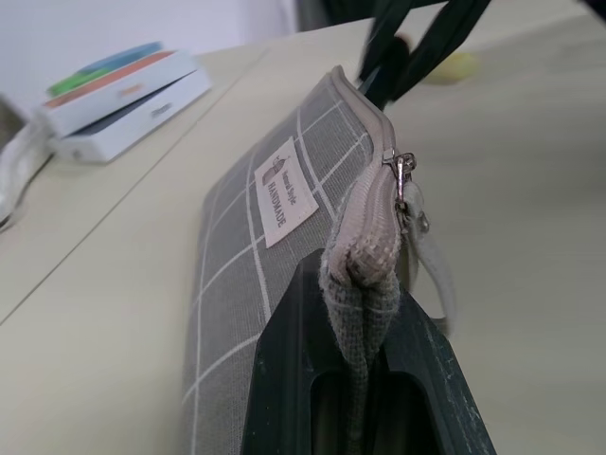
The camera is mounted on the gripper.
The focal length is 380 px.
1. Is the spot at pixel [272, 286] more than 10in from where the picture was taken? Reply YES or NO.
NO
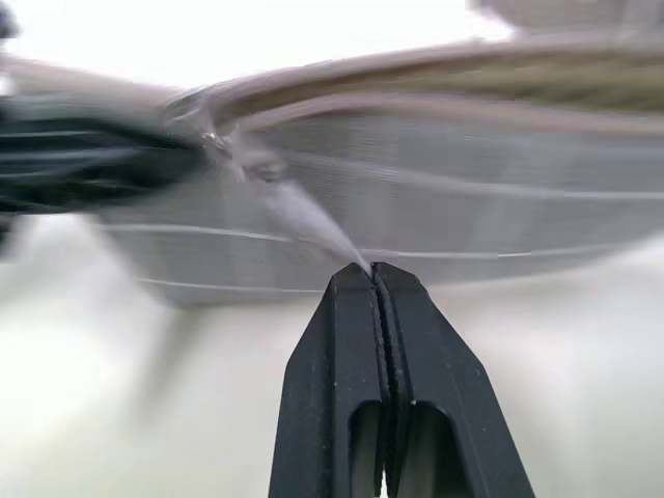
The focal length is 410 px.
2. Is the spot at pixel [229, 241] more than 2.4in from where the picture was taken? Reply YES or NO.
YES
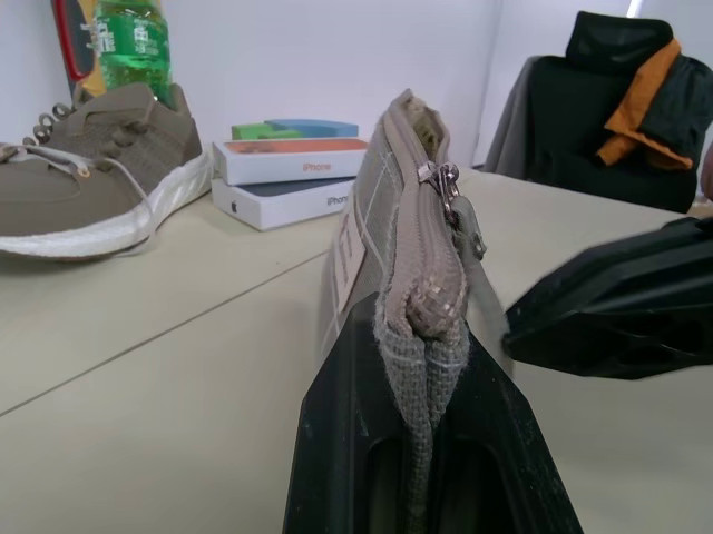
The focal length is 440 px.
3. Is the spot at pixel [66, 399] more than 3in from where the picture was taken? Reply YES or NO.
YES
